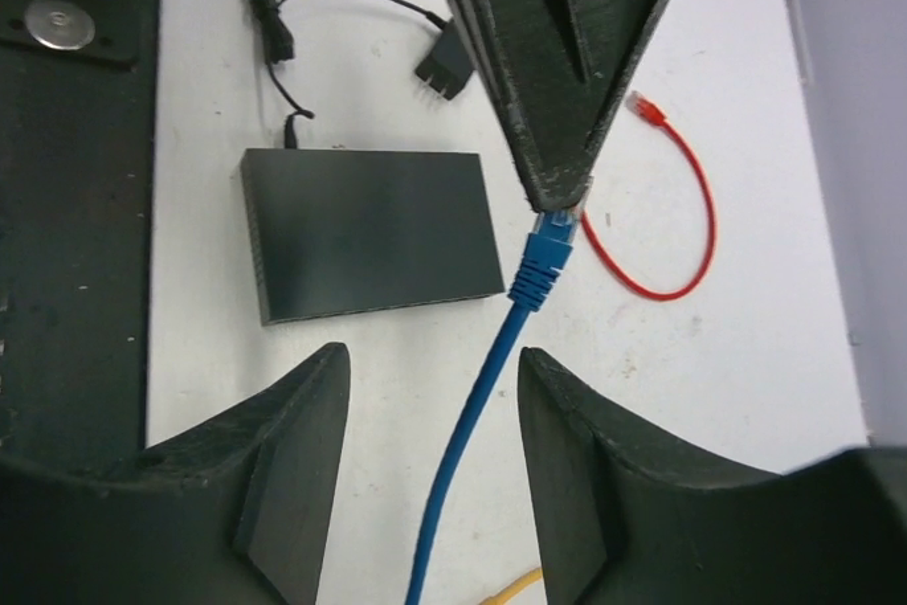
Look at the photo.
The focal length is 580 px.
<question>Find the left/right offset of the blue plug near <544, 254> relative to the tips of the gripper.
A: left: 3 centimeters
B: right: 3 centimeters</question>
<answer>B</answer>
<question>What is the depth gap between the gripper fingertips and the blue plug near <544, 254>, along the approach direction only?
A: 1 centimeter
B: 7 centimeters
C: 2 centimeters
D: 3 centimeters</question>
<answer>D</answer>
